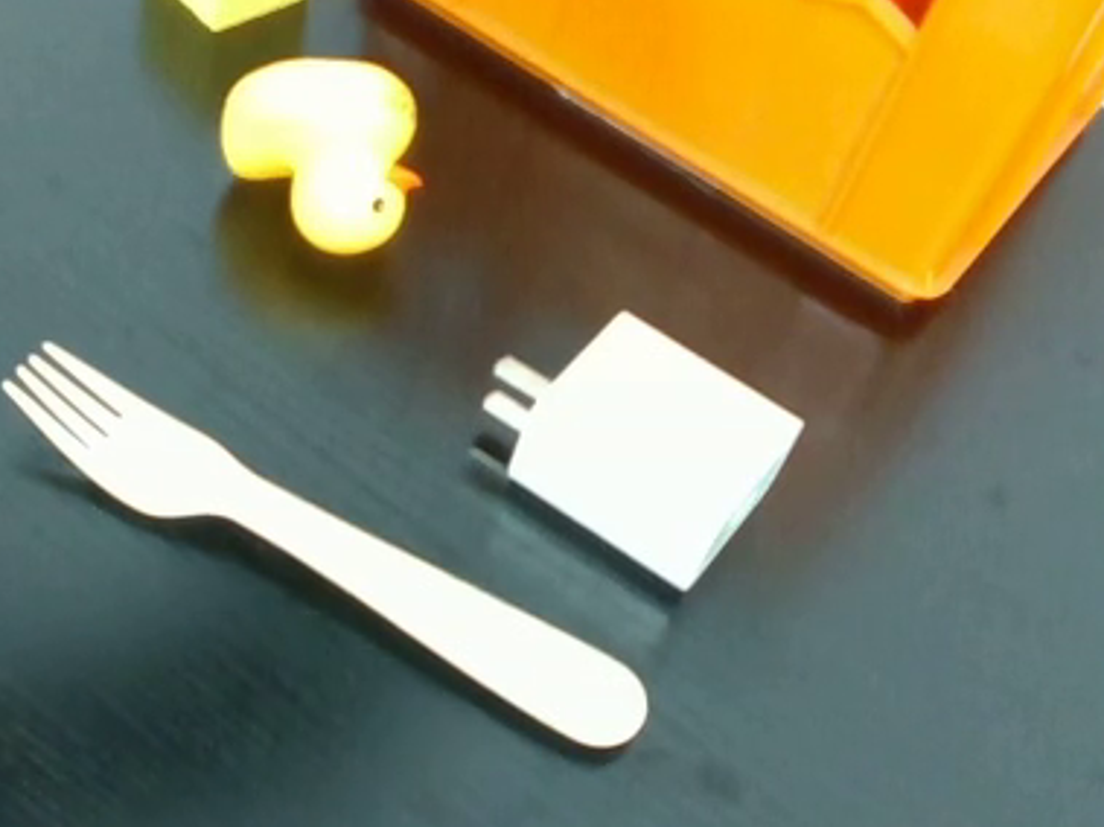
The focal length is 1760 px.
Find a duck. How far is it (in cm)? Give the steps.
Location: (321, 123)
Opposite edges: (321, 59), (321, 248)
Span in pixels = 248 - 59 = 189 px
Physical span ~ 4.7 cm
Depth = focal length * physical span / span in pixels = 1760 * 4.7 / 189 = 43.8 cm
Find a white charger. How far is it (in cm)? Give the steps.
Location: (645, 444)
Opposite edges: (573, 519), (683, 351)
Span in pixels = sqrt((683 - 573)**2 + (519 - 351)**2) = 201 px
Physical span ~ 4.8 cm
Depth = focal length * physical span / span in pixels = 1760 * 4.8 / 201 = 42.0 cm
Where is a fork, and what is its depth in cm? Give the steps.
Location: (147, 458)
Opposite edges: (14, 382), (636, 732)
Span in pixels = sqrt((636 - 14)**2 + (732 - 382)**2) = 714 px
Physical span ~ 16.6 cm
Depth = focal length * physical span / span in pixels = 1760 * 16.6 / 714 = 40.9 cm
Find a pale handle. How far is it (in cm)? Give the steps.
Location: (560, 682)
Opposite edges: (237, 502), (642, 727)
Span in pixels = sqrt((642 - 237)**2 + (727 - 502)**2) = 463 px
Physical span ~ 10.5 cm
Depth = focal length * physical span / span in pixels = 1760 * 10.5 / 463 = 39.9 cm
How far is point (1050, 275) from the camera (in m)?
0.509
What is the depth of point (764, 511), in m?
0.439
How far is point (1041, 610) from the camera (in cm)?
43.8
